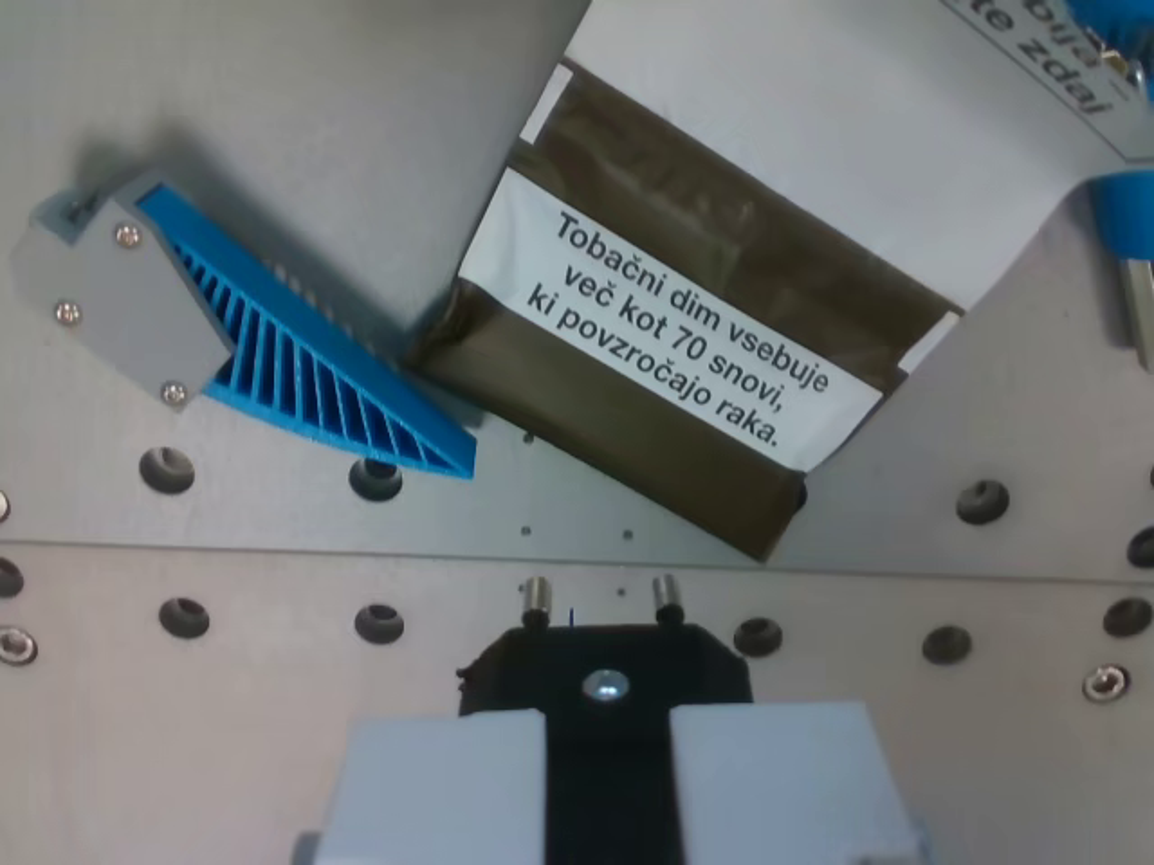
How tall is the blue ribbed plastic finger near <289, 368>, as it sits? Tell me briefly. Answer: Its top is 3.4 cm up.
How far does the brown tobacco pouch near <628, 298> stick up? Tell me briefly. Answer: It's 1.6 cm tall.
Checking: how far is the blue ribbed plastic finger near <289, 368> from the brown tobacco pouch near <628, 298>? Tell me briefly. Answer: Somewhere around 10.5 cm.
